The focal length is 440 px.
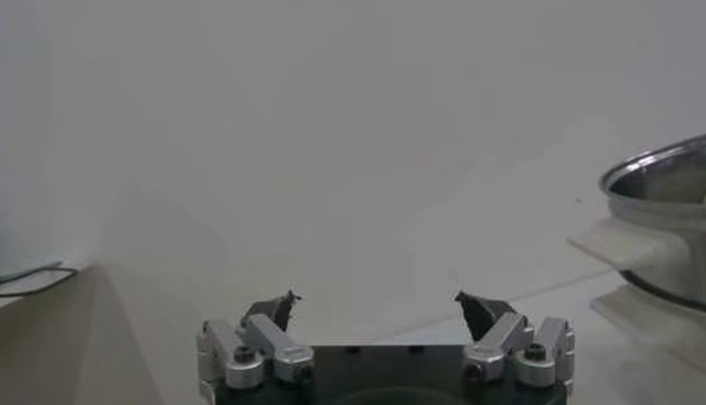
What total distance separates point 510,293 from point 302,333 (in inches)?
13.64

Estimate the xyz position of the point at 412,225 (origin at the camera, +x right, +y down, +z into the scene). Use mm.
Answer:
(94, 36, 694)

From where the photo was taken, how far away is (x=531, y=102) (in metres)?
0.67

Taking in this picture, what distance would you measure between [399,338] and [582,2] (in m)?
0.59

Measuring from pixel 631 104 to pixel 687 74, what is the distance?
3.96 inches

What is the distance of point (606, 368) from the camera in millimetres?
500

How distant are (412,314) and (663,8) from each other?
612 millimetres

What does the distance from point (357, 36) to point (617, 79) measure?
0.41 m

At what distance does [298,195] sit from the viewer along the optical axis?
0.67 meters

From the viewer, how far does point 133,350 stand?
2.297 feet

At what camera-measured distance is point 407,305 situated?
71.7 cm

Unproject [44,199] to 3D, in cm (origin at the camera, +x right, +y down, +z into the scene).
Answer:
(-46.2, -0.4, 65.3)

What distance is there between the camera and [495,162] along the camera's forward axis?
27.01 inches

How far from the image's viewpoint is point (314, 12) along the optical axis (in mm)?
631

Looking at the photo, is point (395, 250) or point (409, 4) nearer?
point (409, 4)

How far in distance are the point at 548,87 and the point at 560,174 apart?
0.14 m

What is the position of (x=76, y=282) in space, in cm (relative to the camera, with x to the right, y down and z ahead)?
(-42.7, 12.4, 67.6)

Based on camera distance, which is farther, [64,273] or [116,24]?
[116,24]

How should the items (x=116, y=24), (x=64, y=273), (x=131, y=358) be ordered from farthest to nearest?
(x=131, y=358) → (x=116, y=24) → (x=64, y=273)

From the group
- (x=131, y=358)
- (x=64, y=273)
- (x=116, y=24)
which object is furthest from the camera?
(x=131, y=358)

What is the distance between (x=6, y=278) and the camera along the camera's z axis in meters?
0.62

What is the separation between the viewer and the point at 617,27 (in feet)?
2.17

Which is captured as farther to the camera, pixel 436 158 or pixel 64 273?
pixel 436 158
